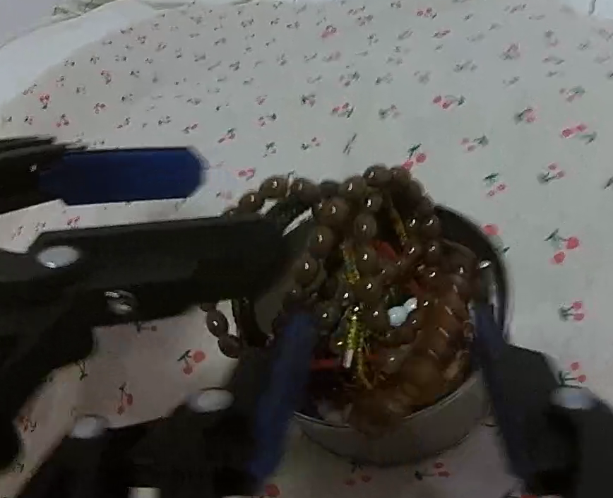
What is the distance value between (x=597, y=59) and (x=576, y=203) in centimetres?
12.3

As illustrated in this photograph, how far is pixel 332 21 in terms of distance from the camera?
1.238ft

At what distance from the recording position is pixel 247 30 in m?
0.45

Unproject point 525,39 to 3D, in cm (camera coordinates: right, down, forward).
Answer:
(14.8, -14.6, 24.8)

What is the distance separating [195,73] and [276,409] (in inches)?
16.05

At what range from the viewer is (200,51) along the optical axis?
1.458 ft

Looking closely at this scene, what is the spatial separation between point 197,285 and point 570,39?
29.4 cm

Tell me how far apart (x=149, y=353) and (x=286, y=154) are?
146mm

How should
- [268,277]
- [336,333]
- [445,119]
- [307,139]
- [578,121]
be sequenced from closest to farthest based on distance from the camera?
[268,277], [336,333], [578,121], [445,119], [307,139]

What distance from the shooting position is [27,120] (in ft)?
1.21

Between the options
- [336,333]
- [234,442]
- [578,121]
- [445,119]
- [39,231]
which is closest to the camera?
[234,442]

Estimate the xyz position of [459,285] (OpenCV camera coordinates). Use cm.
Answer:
(4.6, 1.2, 12.7)

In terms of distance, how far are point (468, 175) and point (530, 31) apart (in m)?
0.15

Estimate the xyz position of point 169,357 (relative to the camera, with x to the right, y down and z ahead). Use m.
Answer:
(-0.068, 0.052, 0.200)

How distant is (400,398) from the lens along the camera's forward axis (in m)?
0.11

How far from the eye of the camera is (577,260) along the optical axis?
154 mm

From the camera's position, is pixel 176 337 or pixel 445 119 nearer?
pixel 176 337

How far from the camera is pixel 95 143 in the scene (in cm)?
37.9

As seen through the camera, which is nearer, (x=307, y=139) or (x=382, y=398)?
(x=382, y=398)

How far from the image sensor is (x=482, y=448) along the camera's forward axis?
12.9 cm

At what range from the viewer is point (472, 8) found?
304 mm

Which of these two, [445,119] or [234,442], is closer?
[234,442]

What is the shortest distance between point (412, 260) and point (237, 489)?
88 millimetres
